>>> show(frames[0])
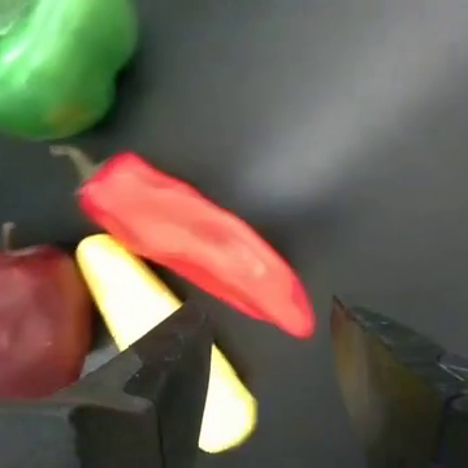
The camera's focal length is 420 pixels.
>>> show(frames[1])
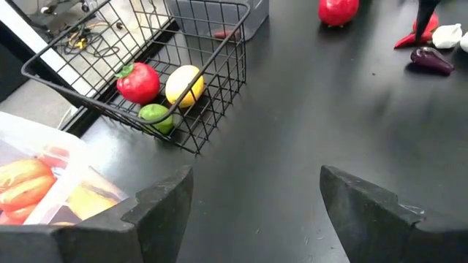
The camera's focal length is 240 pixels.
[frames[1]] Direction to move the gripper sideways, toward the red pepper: right.
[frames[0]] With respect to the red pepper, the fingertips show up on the right side of the frame.
